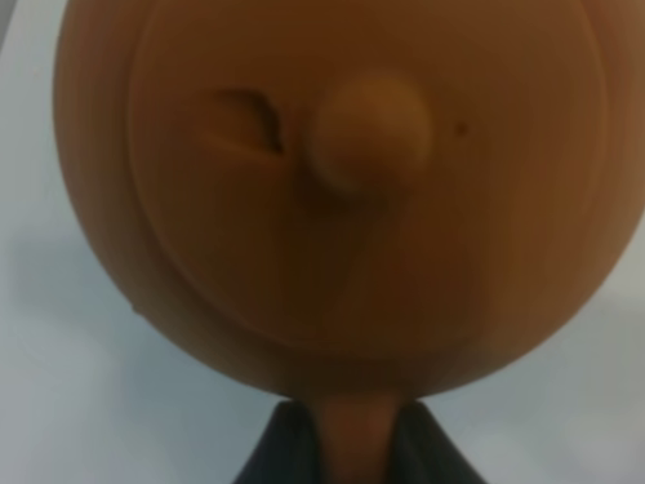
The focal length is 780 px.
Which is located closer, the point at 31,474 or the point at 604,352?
the point at 604,352

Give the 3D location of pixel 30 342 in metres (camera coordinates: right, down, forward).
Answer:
(-0.099, 0.034, 0.271)

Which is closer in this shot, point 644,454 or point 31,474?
point 644,454

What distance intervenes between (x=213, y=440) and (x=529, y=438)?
0.312ft

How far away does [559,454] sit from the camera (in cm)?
19.7

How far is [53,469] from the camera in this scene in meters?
0.268

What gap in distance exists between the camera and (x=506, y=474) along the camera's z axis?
203mm

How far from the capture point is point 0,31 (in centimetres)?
27.3

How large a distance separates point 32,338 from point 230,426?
3.19 inches

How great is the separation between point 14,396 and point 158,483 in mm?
63

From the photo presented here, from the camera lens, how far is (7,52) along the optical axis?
0.891 feet

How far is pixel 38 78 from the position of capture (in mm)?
266

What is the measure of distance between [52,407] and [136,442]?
0.035m

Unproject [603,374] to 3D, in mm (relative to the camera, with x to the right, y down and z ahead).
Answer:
(68, 32, 192)

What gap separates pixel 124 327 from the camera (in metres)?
0.253

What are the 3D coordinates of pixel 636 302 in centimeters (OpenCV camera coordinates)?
(7.5, 1.4, 18.8)

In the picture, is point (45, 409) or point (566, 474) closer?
point (566, 474)

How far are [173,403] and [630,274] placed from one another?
0.140 metres

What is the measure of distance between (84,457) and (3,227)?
83 millimetres

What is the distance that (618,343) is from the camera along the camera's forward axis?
191mm

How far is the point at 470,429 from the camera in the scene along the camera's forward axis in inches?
8.13
